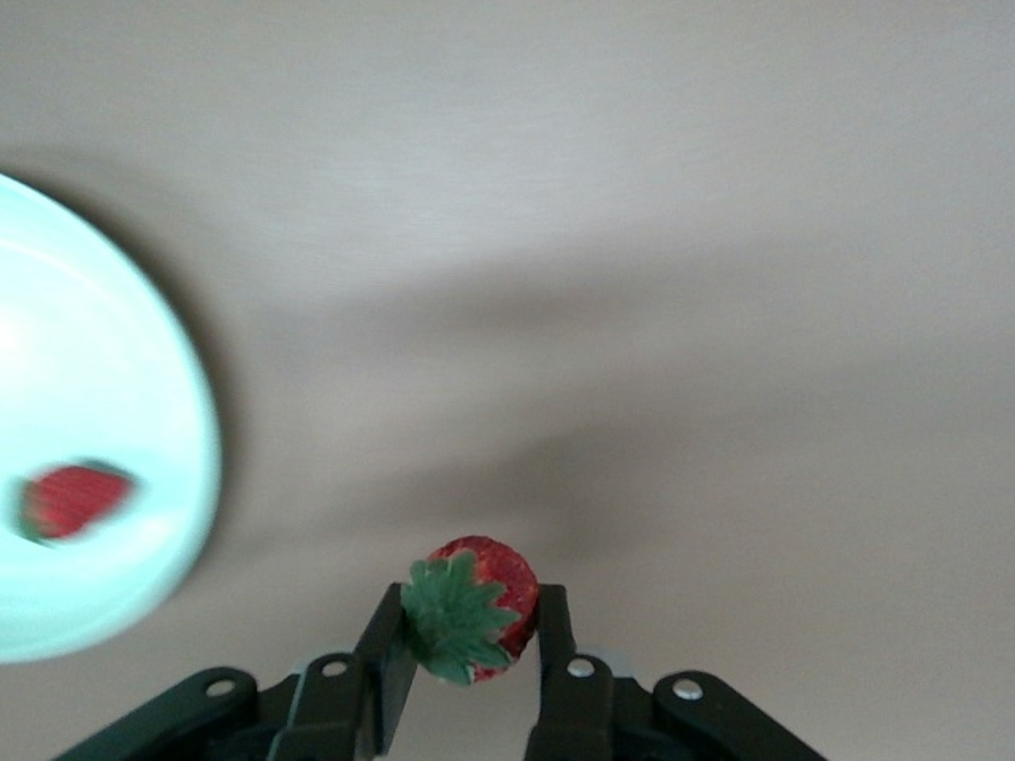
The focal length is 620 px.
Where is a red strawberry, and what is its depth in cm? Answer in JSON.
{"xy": [470, 598], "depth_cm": 13.8}
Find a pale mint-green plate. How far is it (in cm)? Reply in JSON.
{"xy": [103, 381], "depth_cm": 24.7}
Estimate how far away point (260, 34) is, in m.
0.23
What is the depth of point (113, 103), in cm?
23.0
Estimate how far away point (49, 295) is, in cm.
23.9
